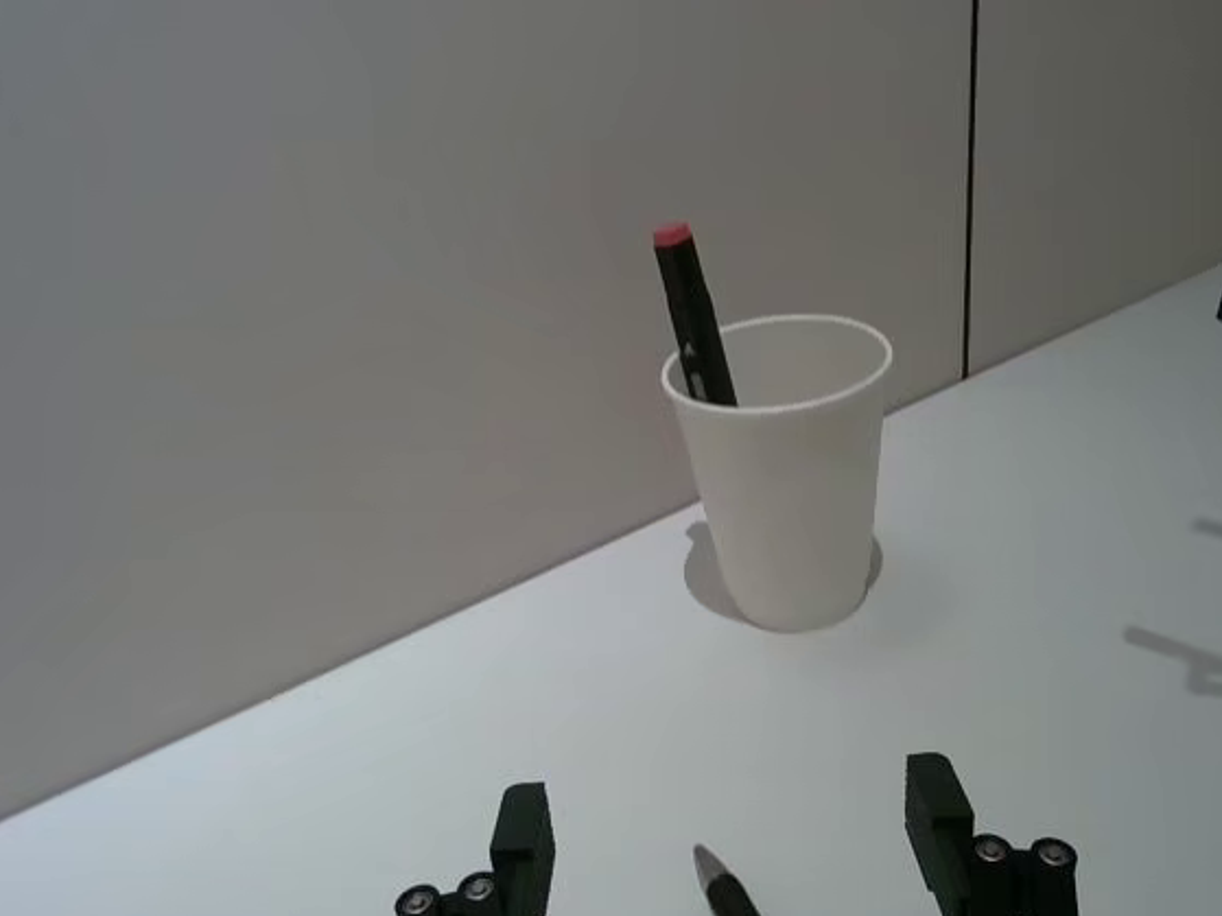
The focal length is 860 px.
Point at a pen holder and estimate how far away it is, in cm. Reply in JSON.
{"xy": [785, 464], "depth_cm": 31.2}
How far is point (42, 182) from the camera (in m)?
0.270
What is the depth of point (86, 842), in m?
0.330
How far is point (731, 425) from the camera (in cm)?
30.6
